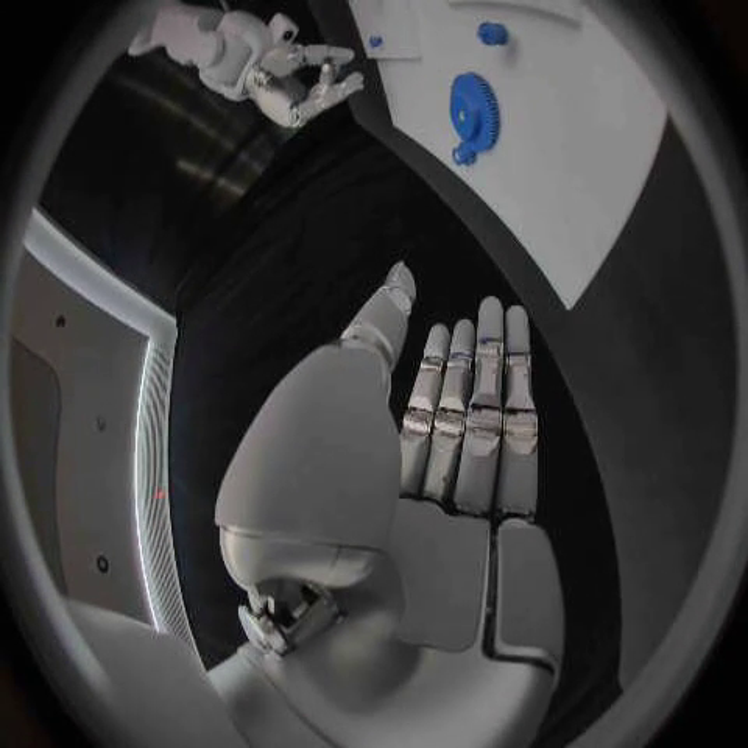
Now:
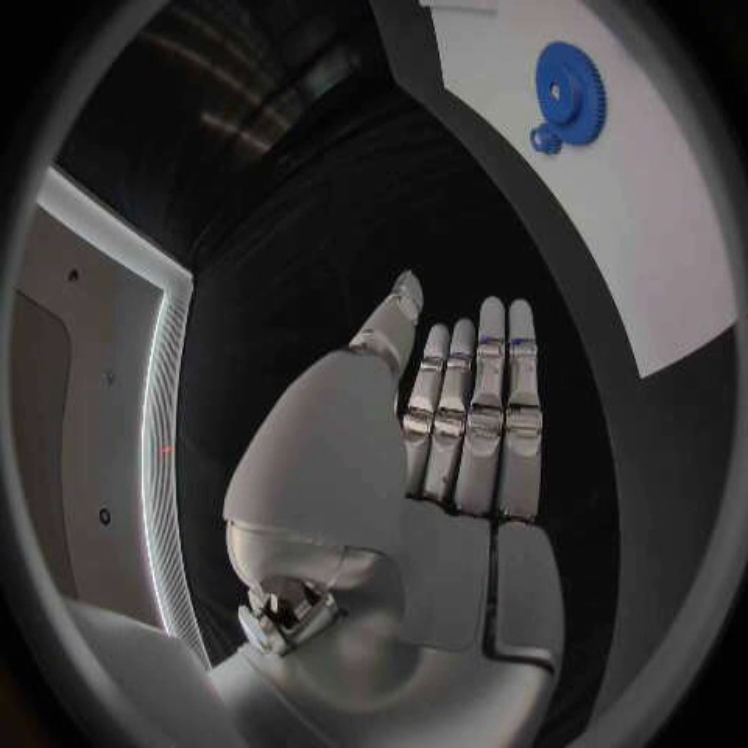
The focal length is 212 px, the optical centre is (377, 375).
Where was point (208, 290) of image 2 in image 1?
[192, 333]
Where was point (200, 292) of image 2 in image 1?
[185, 335]
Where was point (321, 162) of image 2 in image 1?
[294, 201]
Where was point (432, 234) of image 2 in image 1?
[400, 256]
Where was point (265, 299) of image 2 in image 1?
[249, 336]
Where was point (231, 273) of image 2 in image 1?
[214, 314]
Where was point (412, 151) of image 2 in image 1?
[377, 182]
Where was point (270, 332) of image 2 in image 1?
[256, 367]
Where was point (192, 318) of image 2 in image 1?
[178, 362]
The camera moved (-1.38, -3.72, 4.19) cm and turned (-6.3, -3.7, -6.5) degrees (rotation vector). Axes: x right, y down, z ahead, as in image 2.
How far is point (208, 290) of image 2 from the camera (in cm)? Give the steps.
In image 1: (192, 333)
Lens distortion: too large to triangulate
Depth by eye ≈ 114.4 cm
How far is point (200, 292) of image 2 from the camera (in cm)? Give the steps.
In image 1: (185, 335)
Lens distortion: too large to triangulate
Depth by eye ≈ 118.6 cm
